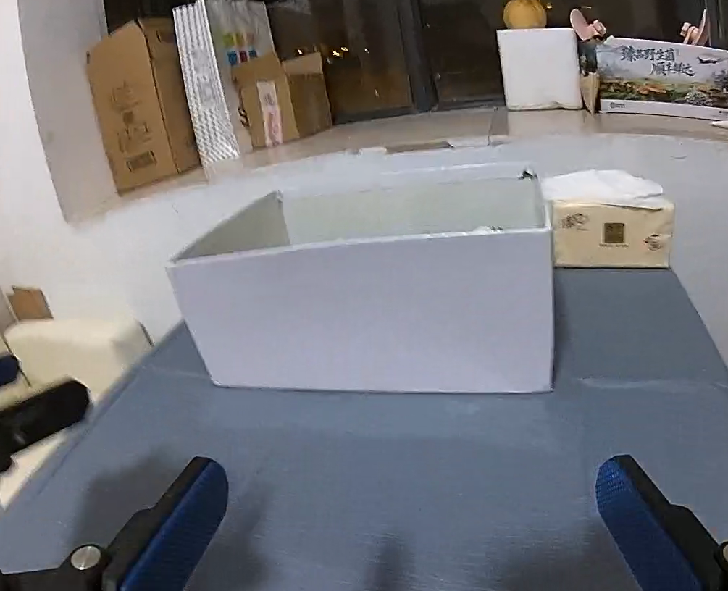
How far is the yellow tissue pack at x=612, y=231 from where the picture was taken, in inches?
About 15.8 inches.
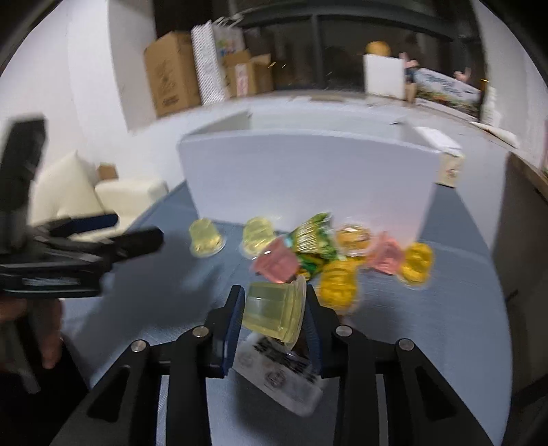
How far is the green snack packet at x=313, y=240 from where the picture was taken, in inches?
About 7.5 inches.
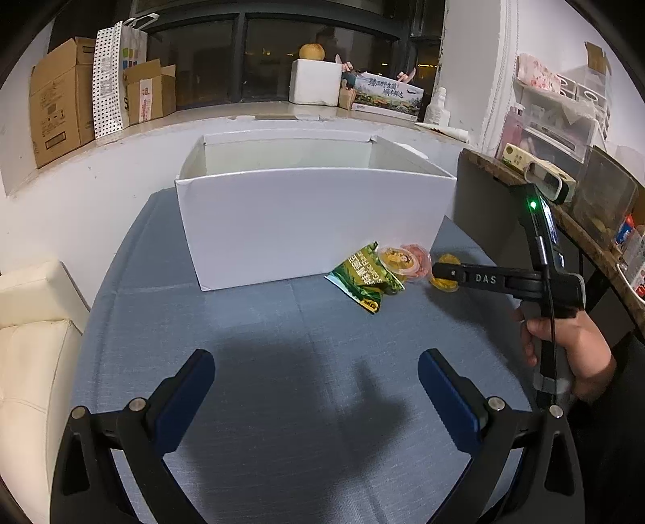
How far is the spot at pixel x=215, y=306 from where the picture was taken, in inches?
About 8.7 inches.
